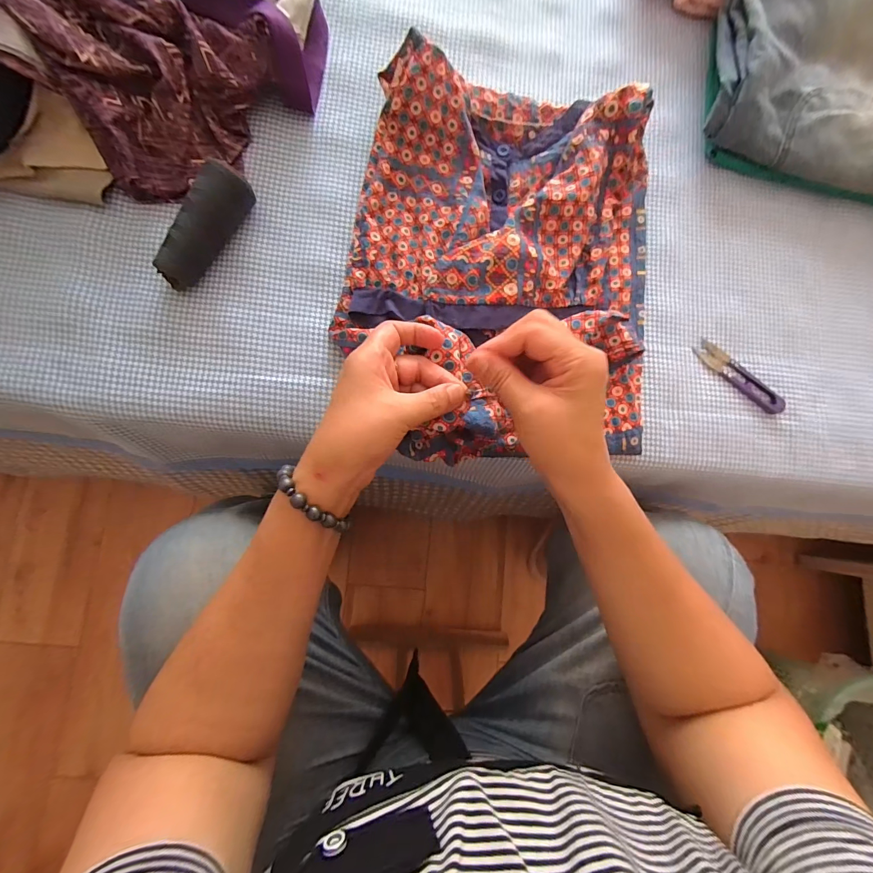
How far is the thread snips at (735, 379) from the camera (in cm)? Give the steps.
Edges: (698, 346), (783, 411)
True size: about 10.7 cm
Apparent size = sqrt((783 - 698)^2 + (411 - 346)^2) = 107 px
Focal length: about 380 px
Distance from the camera = focal length * true size / apparent size = 380 * 10.7 / 107 = 38.0 cm
